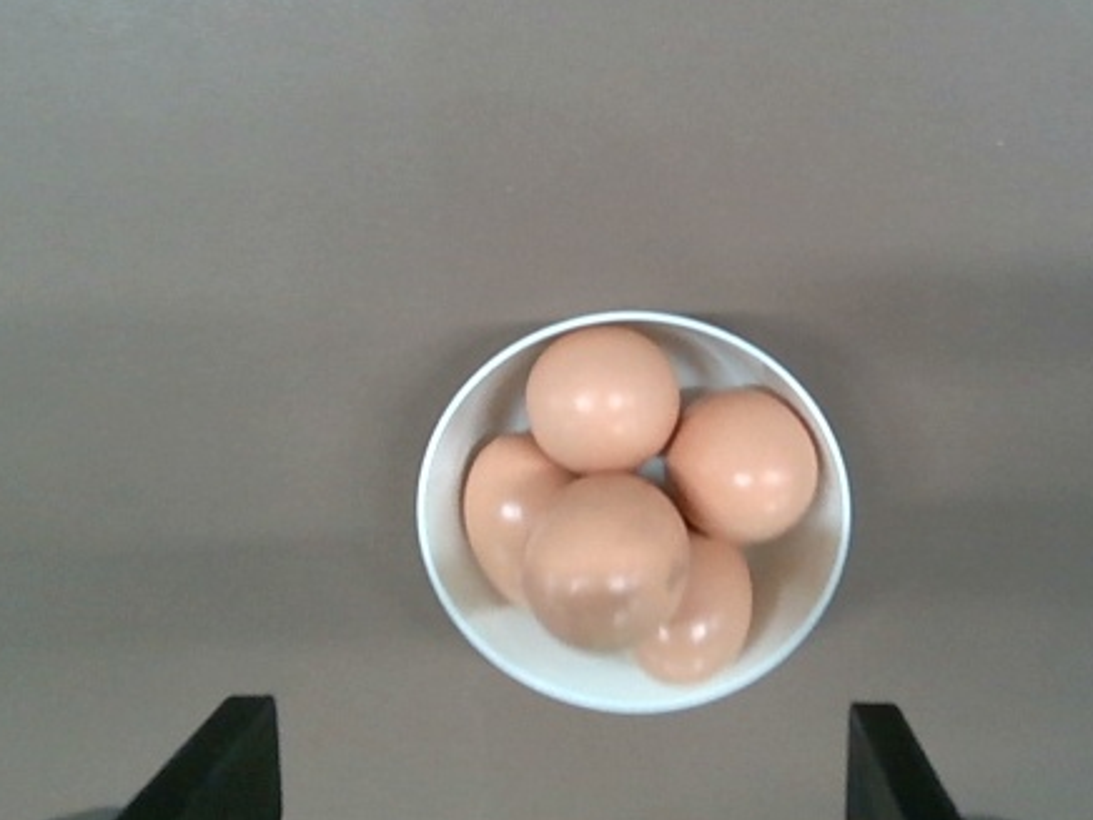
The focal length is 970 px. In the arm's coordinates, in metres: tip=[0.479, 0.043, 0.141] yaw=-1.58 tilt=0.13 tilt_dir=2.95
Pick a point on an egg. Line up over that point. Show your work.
Egg: pixel (610, 542)
Spot straight below the gripper: (593, 547)
Gap right in the image ≈ 0.004 m
Gap up in the image ≈ 0.001 m
Image right, in the arm's axes = (cos(yaw), sin(yaw)) = (cos(-1.58), sin(-1.58)) = (-0.009, -1.000)
Image up, in the arm's axes = (-sin(yaw), cos(yaw)) = (1.000, -0.009)
Move = gap right * image right + gap up * image up = 0.004 * (-0.009, -1.000) + 0.001 * (1.000, -0.009) = (0.001, -0.004) m
New position = tip + move = (0.479, 0.043) + (0.001, -0.004) = (0.480, 0.039) m
Distance to move = sqrt(0.001^2 + (-0.004)^2) = 0.004 m
Already lined up (within 0.02 m)? 0.004 < 0.02, so yes
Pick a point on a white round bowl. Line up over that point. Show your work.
White round bowl: pixel (798, 565)
Spot straight below the gripper: (593, 547)
Gap right in the image ≈ 0.056 m
Gap up in the image ≈ -0.026 m
Image right, in the arm's axes = (cos(yaw), sin(yaw)) = (cos(-1.58), sin(-1.58)) = (-0.009, -1.000)
Image up, in the arm's axes = (-sin(yaw), cos(yaw)) = (1.000, -0.009)
Move = gap right * image right + gap up * image up = 0.056 * (-0.009, -1.000) + (-0.026) * (1.000, -0.009) = (-0.027, -0.056) m
New position = tip + move = (0.479, 0.043) + (-0.027, -0.056) = (0.452, -0.013) m
Distance to move = sqrt((-0.027)^2 + (-0.056)^2) = 0.062 m
Already lined up (within 0.02 m)? 0.062 >= 0.02, so no
